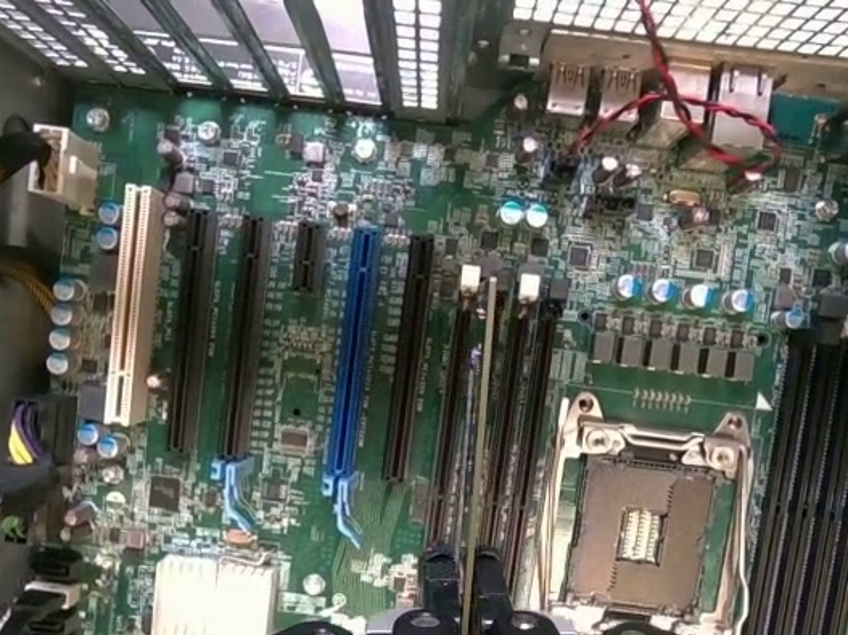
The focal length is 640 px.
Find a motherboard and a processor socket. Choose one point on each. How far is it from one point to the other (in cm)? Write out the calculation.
Motherboard: pixel (282, 417), depth ≈ 24.1 cm
Processor socket: pixel (644, 521), depth ≈ 23.9 cm
Offset in the image plane ≈ 14.3 cm
Depth offset = 24.1 - 23.9 = 0.2 cm
Distance = √(offset in the image plane² + depth offset²) = √(14.3² + 0.2²) = 14.3 cm
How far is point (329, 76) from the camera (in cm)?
20.6
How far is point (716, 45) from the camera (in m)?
0.193
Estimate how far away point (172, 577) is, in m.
0.235
